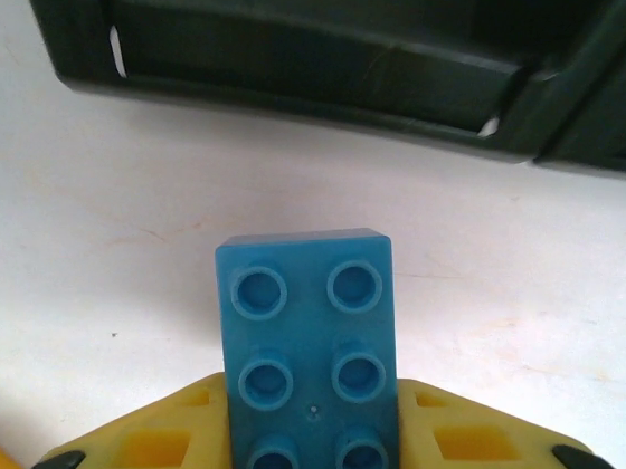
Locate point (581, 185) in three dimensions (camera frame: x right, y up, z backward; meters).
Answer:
(0.091, 0.016, -0.148)

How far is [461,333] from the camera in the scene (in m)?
0.145

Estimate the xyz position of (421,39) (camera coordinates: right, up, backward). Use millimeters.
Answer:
(24, 43, -97)

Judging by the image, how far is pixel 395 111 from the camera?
11.0 centimetres

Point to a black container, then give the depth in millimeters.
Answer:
[321, 73], 103 millimeters

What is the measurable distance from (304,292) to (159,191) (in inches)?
3.03

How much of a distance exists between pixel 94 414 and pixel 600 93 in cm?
16.3

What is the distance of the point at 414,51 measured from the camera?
99 millimetres

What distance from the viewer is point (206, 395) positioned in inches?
3.24

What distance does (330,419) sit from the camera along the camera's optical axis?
0.079 meters

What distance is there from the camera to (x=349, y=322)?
78 mm

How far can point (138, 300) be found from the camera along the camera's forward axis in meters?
0.135

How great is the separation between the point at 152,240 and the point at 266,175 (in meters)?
0.040

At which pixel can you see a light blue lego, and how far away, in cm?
(309,352), 7.8 cm

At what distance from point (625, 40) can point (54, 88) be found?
0.148m

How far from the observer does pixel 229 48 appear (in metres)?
0.099

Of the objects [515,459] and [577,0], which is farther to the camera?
[577,0]

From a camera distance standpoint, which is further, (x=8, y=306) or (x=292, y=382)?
(x=8, y=306)

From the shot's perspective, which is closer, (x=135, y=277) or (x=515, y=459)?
(x=515, y=459)
